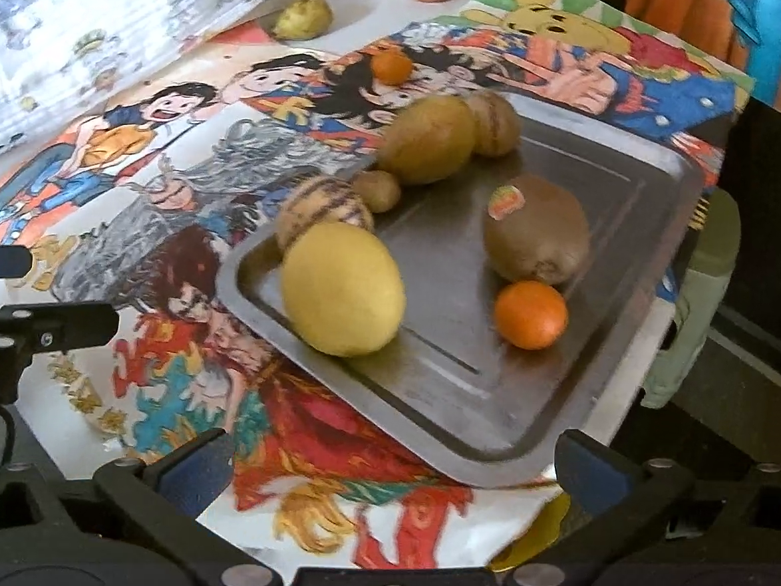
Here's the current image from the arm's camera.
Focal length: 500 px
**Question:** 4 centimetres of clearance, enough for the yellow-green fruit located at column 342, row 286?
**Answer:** No

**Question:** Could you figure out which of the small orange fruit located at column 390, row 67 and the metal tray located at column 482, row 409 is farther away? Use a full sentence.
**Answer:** From the camera's viewpoint, the farther of the small orange fruit located at column 390, row 67 and the metal tray located at column 482, row 409 is the small orange fruit.

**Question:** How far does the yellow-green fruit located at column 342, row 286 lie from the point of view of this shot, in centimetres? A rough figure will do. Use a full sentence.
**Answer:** The camera sees the yellow-green fruit located at column 342, row 286 at a depth of 21 centimetres.

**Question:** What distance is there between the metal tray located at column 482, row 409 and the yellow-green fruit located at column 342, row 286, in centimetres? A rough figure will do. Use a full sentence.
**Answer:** The straight-line distance between the metal tray located at column 482, row 409 and the yellow-green fruit located at column 342, row 286 is 8 centimetres.

